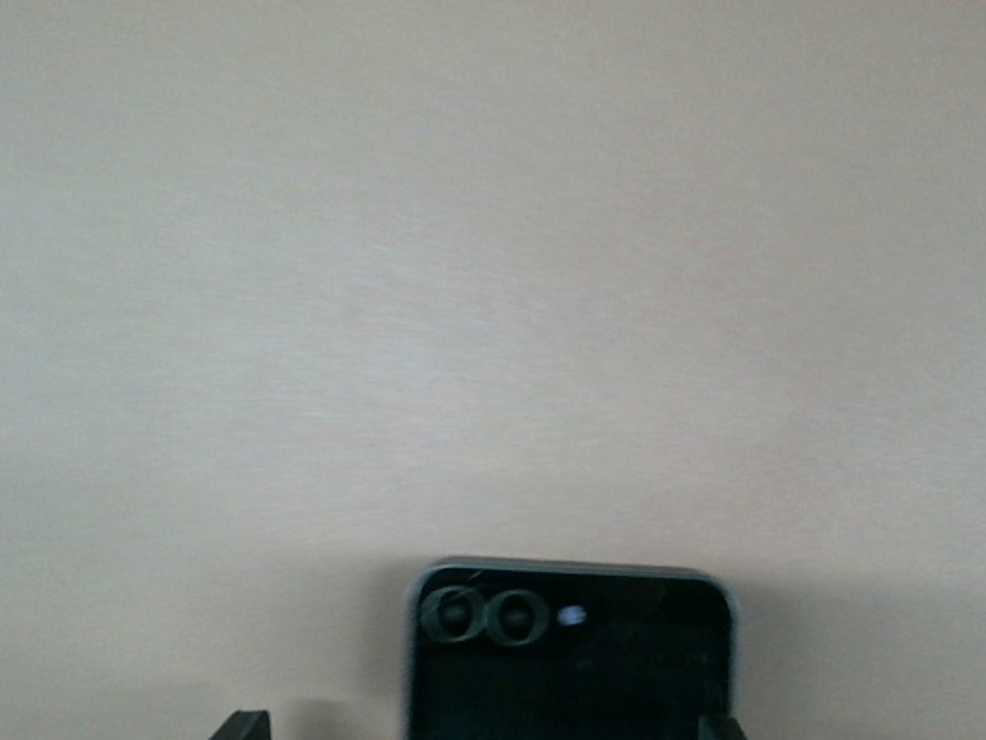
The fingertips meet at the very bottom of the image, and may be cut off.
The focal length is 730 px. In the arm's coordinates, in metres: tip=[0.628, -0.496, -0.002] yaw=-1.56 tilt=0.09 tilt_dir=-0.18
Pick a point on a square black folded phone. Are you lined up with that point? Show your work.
Square black folded phone: pixel (564, 729)
Going straight down, the gripper lands at: (487, 730)
Gap right in the picture ~ 0.017 m
Gap up in the picture ~ 0.006 m
Picture right, in the arm's axes = (cos(yaw), sin(yaw)) = (cos(-1.56), sin(-1.56)) = (0.011, -1.000)
Picture up, in the arm's axes = (-sin(yaw), cos(yaw)) = (1.000, 0.011)
Move = gap right * picture right + gap up * picture up = 0.017 * (0.011, -1.000) + 0.006 * (1.000, 0.011) = (0.006, -0.017) m
New position = tip + move = (0.628, -0.496) + (0.006, -0.017) = (0.634, -0.513) m
Length of the move = sqrt(0.006**2 + (-0.017)**2) = 0.018 m
Lined up (within 0.02 m)? 0.018 < 0.02, so yes
